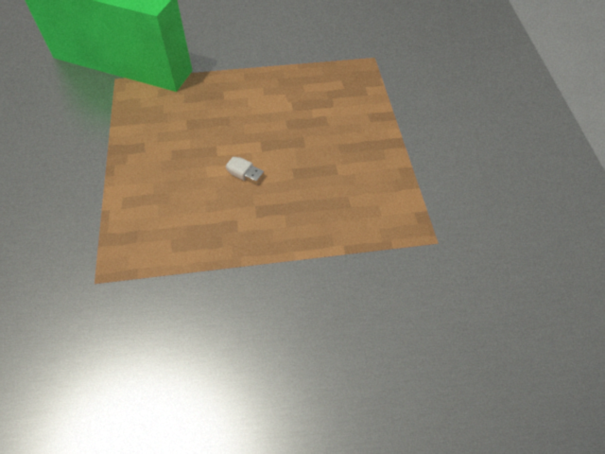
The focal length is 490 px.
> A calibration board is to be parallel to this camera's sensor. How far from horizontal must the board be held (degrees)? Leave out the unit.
33
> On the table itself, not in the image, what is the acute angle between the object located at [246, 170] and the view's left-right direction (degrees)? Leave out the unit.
30
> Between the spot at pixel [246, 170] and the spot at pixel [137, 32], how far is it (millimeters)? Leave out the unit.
155
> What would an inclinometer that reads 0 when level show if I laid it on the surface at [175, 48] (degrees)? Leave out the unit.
90
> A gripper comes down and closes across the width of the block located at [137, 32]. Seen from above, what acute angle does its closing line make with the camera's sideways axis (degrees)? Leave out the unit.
71
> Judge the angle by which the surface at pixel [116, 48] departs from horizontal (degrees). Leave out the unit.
90
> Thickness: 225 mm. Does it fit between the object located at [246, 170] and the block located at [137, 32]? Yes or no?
No.
